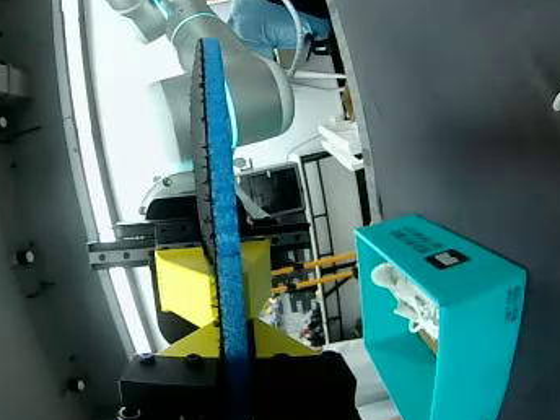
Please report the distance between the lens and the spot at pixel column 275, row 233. Approximately 21.0 centimetres.
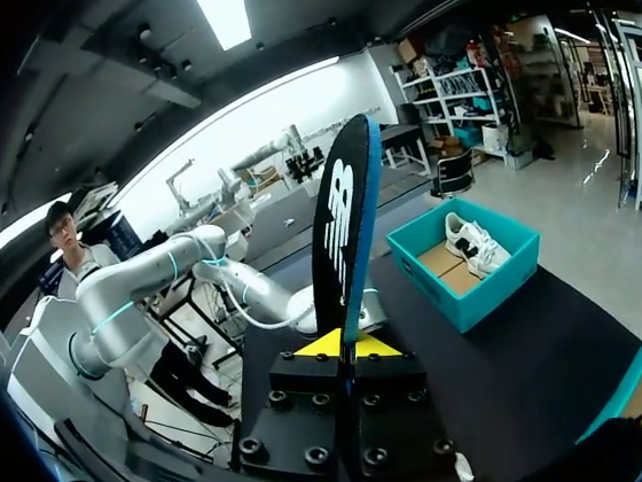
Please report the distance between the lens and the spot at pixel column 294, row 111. Approximately 406.3 centimetres.
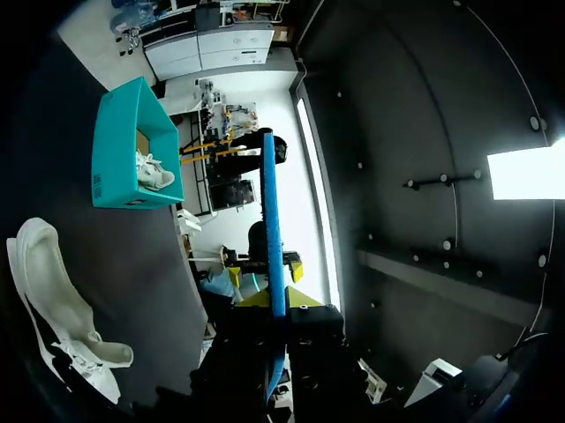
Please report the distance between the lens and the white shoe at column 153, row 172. Approximately 43.2 centimetres.
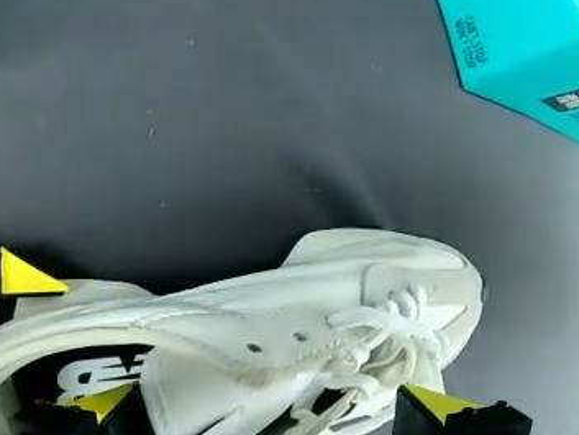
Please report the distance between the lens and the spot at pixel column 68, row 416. Approximately 6.0 centimetres.
